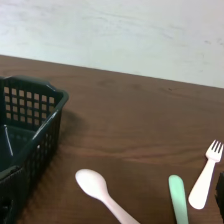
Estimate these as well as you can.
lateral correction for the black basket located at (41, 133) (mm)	90 left
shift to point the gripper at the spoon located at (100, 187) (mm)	27 left and 134 down
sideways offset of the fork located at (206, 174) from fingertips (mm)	136 right
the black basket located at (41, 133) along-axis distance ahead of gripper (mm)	126
